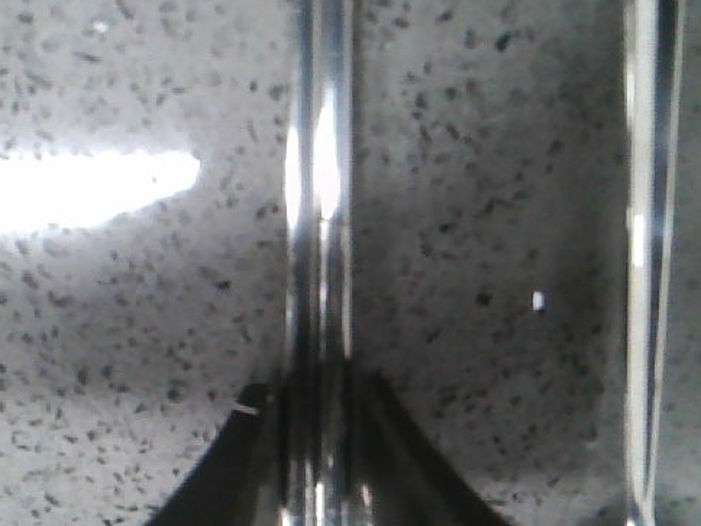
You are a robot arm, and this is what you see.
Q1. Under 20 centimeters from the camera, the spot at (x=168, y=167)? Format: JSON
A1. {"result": true}

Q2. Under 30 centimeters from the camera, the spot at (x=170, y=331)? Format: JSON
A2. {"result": true}

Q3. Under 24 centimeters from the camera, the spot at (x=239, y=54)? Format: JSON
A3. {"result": true}

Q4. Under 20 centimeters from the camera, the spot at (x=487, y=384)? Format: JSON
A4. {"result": true}

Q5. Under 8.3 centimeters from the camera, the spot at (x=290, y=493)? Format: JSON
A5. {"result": false}

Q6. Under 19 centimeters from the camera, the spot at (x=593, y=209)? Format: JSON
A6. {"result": true}

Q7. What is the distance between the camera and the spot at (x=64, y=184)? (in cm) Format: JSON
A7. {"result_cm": 10.7}

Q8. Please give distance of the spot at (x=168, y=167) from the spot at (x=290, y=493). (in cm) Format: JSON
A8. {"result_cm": 6.1}

